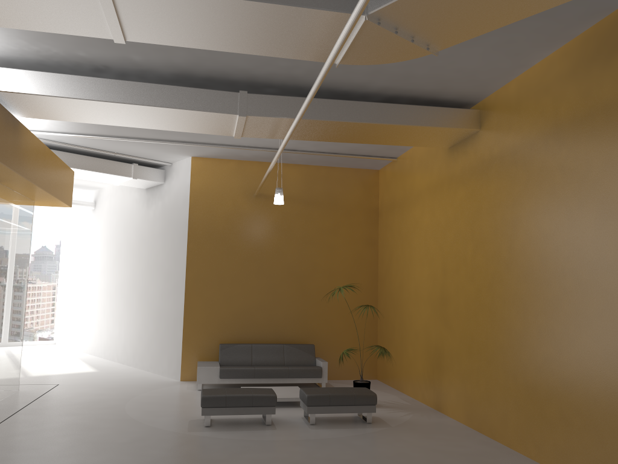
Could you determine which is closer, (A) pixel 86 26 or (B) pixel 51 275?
(A) pixel 86 26

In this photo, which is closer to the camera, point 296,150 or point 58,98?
point 58,98

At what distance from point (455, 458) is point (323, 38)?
15.3 feet

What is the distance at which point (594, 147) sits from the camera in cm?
524

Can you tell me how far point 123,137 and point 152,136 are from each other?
59 cm

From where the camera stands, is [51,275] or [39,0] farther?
[51,275]

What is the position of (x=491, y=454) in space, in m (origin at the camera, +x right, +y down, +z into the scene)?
(2.10, 2.55, 6.15)

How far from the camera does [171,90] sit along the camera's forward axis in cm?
667

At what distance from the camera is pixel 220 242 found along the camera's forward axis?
10.9 meters

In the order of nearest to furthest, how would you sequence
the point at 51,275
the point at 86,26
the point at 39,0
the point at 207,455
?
the point at 39,0, the point at 86,26, the point at 207,455, the point at 51,275

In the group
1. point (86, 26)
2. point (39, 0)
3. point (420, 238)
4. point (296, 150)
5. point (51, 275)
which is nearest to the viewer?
point (39, 0)

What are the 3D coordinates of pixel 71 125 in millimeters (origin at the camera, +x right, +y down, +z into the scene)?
(-4018, -1802, 9056)

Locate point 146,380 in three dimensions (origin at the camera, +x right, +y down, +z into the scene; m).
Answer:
(-3.16, 2.90, 10.44)

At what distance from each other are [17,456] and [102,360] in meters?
7.75

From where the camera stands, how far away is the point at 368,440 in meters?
6.61

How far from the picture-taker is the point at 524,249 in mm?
6307

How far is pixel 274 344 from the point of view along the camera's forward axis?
1060cm

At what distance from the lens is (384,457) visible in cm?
594

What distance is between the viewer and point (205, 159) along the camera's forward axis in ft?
36.3

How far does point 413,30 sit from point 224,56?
2451 mm

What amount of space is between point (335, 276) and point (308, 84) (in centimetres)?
521

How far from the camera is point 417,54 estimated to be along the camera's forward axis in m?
5.18

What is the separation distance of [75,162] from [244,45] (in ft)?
22.4
